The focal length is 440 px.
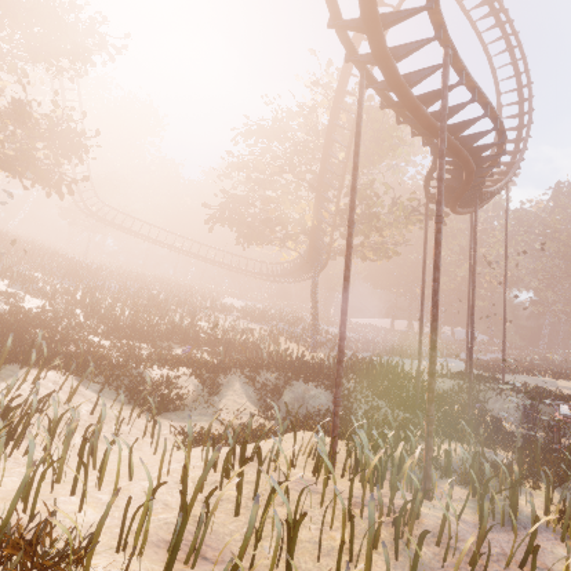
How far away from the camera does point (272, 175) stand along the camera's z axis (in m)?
29.5

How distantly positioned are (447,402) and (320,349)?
13.4 m

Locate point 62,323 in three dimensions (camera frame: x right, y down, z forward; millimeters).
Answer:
(-9823, 1576, 20904)

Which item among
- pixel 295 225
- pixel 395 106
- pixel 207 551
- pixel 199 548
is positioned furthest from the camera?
pixel 295 225

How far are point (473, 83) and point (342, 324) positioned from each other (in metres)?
6.77

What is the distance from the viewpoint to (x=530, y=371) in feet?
108

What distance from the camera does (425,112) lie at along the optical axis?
10.3 metres

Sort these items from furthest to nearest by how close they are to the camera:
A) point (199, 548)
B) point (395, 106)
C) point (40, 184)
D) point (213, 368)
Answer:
point (40, 184) > point (213, 368) > point (395, 106) > point (199, 548)

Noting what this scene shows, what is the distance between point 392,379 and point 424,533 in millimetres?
15277

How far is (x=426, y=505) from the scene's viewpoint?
7.66 m

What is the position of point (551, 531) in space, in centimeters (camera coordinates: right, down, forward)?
(499, 456, 819)

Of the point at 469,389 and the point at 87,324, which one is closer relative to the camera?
the point at 469,389

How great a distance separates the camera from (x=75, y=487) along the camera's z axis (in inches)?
266

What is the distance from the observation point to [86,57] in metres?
23.2

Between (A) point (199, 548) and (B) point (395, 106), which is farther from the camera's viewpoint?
(B) point (395, 106)

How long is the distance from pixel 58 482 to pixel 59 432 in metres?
3.29

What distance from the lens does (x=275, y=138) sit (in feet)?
93.7

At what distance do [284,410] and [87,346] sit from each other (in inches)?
307

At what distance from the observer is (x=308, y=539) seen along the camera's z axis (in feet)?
21.4

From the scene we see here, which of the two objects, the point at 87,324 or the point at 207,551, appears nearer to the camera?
the point at 207,551

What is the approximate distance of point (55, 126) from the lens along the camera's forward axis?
73.7 ft

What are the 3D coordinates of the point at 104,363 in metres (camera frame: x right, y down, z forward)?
(-6.24, 2.64, 16.33)

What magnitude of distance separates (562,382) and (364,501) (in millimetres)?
29582
